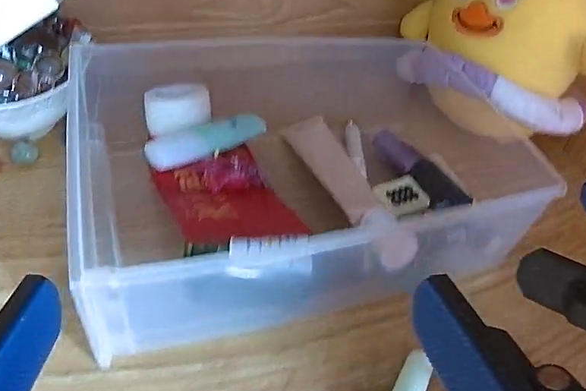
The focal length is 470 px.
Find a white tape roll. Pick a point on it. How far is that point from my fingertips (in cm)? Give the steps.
Where the fingertips would meet: at (236, 273), depth ≈ 13.1 cm
White tape roll: at (176, 105), depth ≈ 26.0 cm
Ahead = object depth − fingertip depth = 26.0 − 13.1 = 12.9 cm
Right of the fingertips ≈ -3.4 cm
Down from the fingertips ≈ -6.1 cm
Total distance = √(ahead² + right² + down²) = √(12.9² + (-3.4)² + (-6.1)²) = 14.7 cm
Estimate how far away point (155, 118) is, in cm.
26.2
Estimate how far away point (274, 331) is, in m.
0.223
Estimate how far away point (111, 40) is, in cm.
35.7
